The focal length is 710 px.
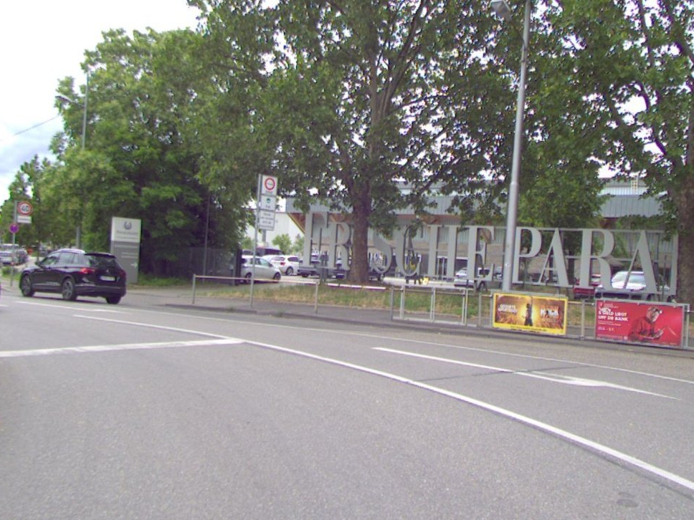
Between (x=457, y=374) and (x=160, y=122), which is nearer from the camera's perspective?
(x=457, y=374)

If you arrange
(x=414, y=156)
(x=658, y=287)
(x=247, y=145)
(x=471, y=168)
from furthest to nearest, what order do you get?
(x=471, y=168)
(x=247, y=145)
(x=414, y=156)
(x=658, y=287)

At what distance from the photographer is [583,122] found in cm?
2128

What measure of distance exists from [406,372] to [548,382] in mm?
1748

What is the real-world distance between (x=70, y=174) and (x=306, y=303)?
15.3 metres

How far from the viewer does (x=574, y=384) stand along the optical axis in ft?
29.1

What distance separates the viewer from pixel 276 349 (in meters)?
10.8

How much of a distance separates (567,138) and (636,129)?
9.82 ft

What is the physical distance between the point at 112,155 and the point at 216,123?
10524 millimetres

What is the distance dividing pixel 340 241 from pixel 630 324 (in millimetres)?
16504

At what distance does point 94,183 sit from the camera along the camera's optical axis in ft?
108

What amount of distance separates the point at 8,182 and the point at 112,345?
128 feet

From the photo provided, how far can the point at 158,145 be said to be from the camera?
36.9 metres

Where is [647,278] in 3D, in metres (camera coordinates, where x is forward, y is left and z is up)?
(25.38, -10.54, -0.63)

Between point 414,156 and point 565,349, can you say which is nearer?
point 565,349

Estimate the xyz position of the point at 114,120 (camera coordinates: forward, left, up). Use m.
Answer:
(33.56, 11.07, 6.37)

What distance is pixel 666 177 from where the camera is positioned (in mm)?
21115

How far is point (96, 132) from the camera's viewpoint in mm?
41199

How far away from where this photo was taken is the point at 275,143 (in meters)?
26.6

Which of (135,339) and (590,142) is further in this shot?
(590,142)

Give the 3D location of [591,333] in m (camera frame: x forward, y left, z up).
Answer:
(17.09, -5.80, -1.69)

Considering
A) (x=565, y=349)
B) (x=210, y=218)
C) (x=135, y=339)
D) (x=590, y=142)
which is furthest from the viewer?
(x=210, y=218)

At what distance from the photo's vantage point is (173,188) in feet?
112
